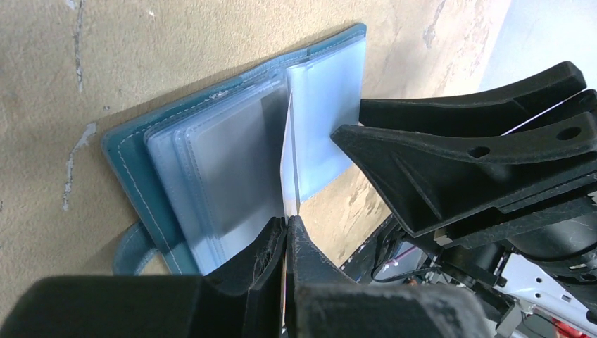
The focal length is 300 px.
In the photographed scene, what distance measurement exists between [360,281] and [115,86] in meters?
0.417

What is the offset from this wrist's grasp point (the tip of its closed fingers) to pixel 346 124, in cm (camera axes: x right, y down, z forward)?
(3.6, -5.6, 5.1)

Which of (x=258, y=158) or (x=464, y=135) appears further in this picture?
(x=464, y=135)

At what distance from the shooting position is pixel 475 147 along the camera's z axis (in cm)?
14.6

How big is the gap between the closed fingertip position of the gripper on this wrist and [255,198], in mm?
23

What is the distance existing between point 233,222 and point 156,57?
8.3 centimetres

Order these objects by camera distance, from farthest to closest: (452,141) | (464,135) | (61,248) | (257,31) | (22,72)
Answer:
(464,135)
(452,141)
(257,31)
(61,248)
(22,72)

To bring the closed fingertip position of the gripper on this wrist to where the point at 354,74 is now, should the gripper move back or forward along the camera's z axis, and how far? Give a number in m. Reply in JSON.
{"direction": "forward", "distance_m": 0.034}

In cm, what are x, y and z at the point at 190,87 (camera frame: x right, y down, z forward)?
(-4.3, -3.2, 11.5)

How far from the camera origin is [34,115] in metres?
0.082

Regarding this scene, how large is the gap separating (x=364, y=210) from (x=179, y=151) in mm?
263

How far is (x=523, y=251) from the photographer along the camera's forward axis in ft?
0.576

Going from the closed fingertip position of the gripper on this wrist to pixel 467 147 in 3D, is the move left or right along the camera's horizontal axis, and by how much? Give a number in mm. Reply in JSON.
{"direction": "right", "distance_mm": 89}

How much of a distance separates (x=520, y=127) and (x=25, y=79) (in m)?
0.215

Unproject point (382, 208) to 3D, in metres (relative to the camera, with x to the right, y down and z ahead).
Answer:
(0.104, 0.048, 0.397)

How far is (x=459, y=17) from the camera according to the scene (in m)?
0.326

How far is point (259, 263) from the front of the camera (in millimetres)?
86

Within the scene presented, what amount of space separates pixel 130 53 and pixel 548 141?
16.3 cm

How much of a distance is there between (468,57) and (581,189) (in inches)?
14.31

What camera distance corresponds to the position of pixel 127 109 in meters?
0.100

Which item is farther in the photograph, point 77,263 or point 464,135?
point 464,135

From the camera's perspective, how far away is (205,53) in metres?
0.114

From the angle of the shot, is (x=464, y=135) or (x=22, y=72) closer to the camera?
(x=22, y=72)

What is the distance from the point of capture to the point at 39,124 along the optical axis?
0.084 meters

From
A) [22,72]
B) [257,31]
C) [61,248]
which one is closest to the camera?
[22,72]

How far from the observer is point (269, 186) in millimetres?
163

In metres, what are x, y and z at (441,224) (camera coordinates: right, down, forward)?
(0.078, 0.030, 0.170)
